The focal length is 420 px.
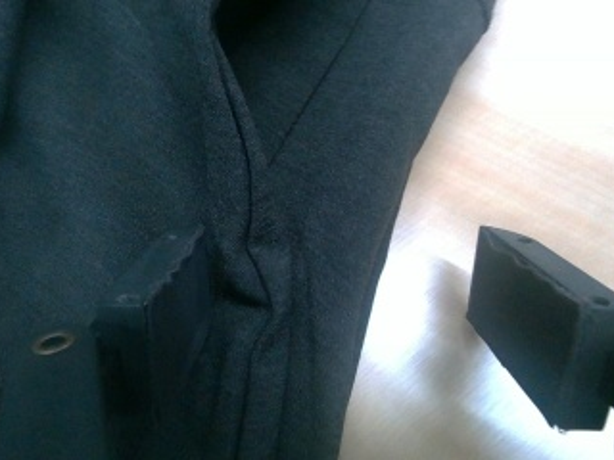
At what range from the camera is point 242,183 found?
11.7cm

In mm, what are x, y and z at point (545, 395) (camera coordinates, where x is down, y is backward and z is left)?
(30, -76, -44)

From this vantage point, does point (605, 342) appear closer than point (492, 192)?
Yes

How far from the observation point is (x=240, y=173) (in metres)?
0.12

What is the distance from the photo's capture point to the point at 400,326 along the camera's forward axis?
0.430ft

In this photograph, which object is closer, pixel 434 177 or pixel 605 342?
pixel 605 342

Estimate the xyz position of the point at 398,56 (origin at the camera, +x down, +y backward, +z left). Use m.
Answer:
(-0.060, -0.143, -0.031)

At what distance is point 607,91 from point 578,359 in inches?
4.79

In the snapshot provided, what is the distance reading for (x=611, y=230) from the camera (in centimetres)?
13.8

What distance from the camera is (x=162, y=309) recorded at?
0.07 metres

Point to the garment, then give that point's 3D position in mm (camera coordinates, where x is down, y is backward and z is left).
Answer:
(283, 173), at (-18, -131, 8)

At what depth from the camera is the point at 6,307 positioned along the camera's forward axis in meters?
0.11

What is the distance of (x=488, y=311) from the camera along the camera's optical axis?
0.09 metres

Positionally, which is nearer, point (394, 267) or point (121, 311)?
point (121, 311)

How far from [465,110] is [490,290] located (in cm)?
7.9

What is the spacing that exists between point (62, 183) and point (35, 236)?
1.9cm

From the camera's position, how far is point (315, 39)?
0.494 ft

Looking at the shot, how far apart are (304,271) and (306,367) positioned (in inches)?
1.01
